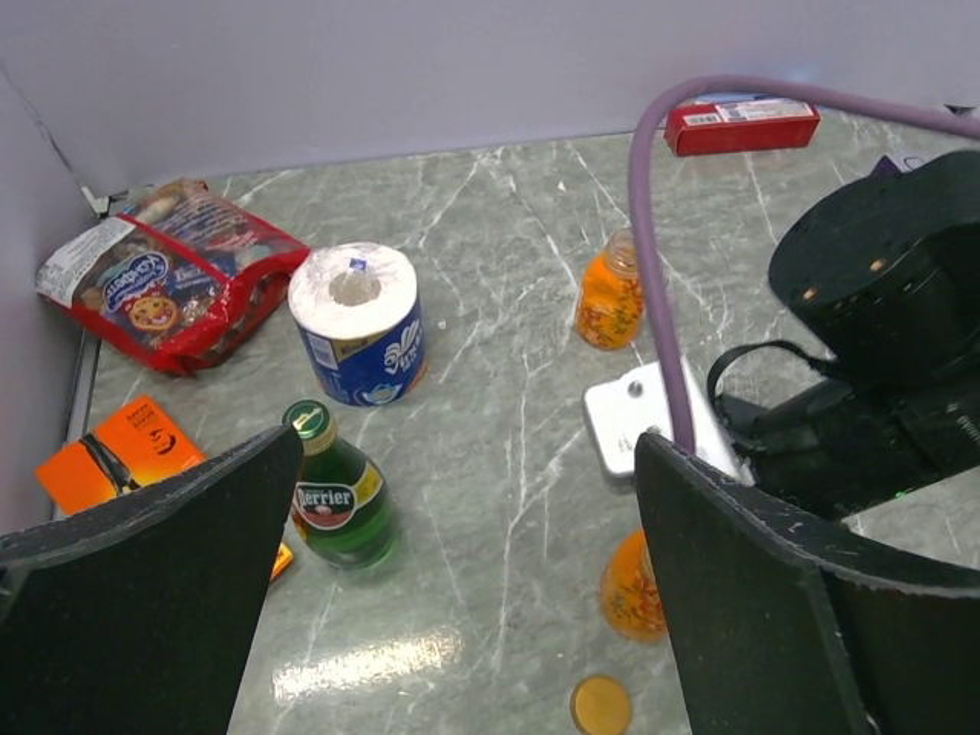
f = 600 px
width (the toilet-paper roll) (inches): 3.8
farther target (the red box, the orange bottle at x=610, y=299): red box
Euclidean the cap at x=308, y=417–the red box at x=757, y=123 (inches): 27.2
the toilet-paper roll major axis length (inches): 5.4
